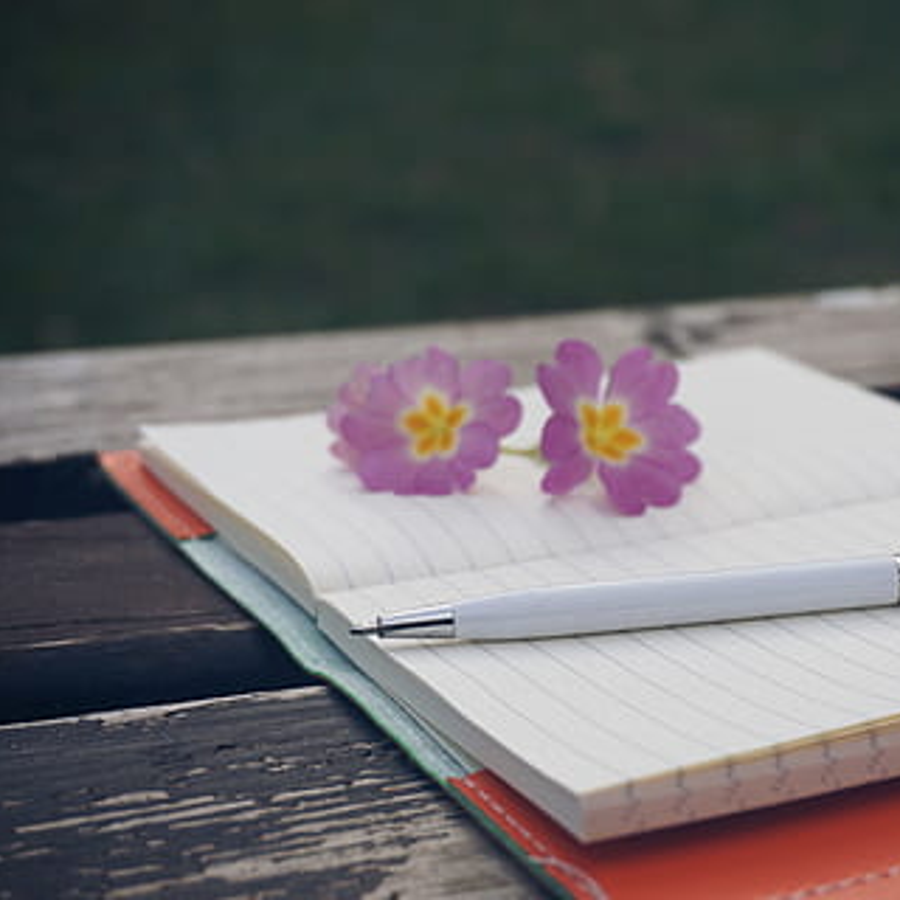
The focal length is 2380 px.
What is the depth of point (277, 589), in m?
0.388
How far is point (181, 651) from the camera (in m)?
0.372
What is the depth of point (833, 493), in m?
0.414
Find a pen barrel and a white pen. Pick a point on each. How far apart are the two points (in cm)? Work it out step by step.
Pen barrel: at (682, 597), depth ≈ 35.3 cm
White pen: at (825, 586), depth ≈ 35.7 cm
Gap in the image plane ≈ 2.2 cm
Depth gap = 35.7 − 35.3 = 0.4 cm
Straight-line distance = √(gap in the image plane² + depth gap²) = √(2.2² + 0.4²) = 2.2 cm
